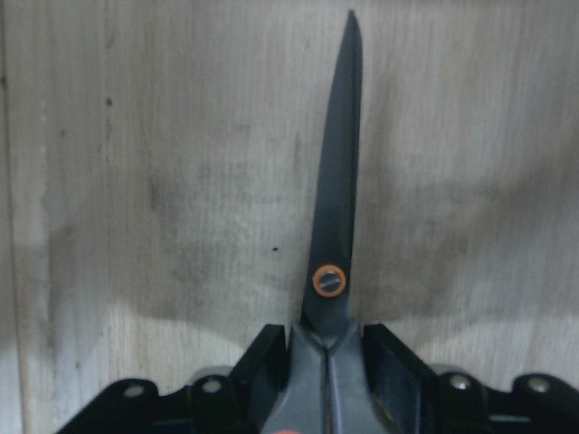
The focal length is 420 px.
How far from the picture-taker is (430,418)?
0.312ft

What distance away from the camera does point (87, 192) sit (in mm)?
130

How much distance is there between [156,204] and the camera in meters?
0.15

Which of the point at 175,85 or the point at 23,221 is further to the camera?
the point at 175,85

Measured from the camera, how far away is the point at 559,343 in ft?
0.51

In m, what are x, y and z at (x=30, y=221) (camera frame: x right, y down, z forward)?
(-0.069, 0.002, 0.109)

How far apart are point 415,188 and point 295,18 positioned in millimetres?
70

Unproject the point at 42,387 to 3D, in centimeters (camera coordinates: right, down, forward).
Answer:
(-7.1, 4.9, 11.9)

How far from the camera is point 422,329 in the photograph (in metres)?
0.15

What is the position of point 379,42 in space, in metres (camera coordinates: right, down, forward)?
(0.028, -0.057, 0.138)

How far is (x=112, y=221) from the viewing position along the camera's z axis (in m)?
0.15

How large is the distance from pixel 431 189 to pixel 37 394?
13.7cm

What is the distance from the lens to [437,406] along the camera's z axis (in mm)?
90

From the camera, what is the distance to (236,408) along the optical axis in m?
0.09

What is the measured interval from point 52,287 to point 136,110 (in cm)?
6.3

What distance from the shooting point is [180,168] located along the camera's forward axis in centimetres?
14.4

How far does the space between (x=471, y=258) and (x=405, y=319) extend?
1.27 inches

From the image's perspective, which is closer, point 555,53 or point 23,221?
point 23,221

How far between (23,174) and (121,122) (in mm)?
42

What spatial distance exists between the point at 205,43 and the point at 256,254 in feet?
0.24
